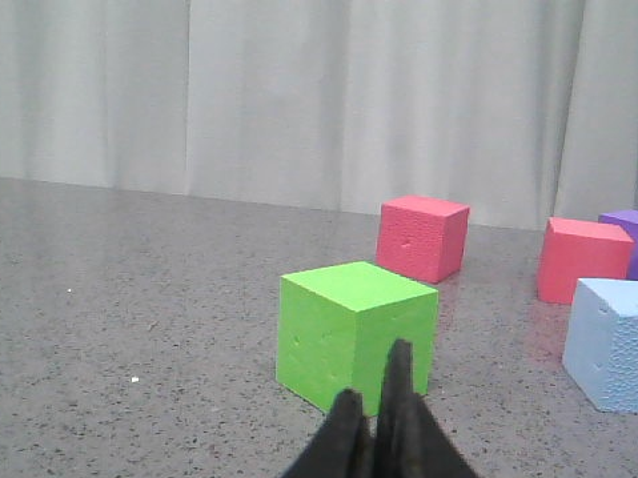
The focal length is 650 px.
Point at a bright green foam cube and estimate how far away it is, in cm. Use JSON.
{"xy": [345, 313], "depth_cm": 31.0}
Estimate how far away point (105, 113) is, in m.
0.756
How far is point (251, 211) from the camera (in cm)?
74.7
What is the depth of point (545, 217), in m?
0.802
